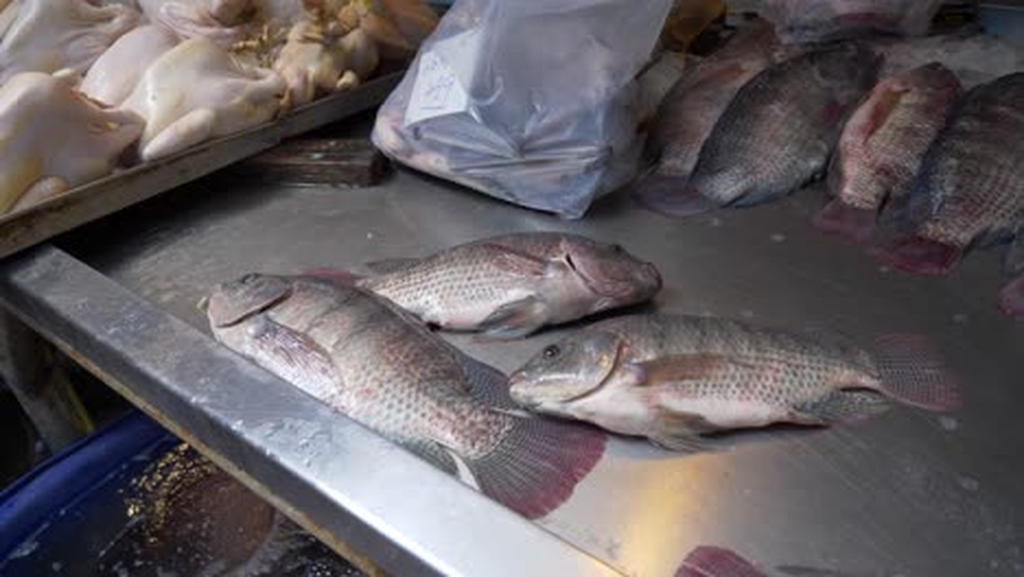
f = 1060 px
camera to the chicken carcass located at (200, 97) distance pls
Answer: The chicken carcass located at (200, 97) lies at roughly 1.132m from the camera.
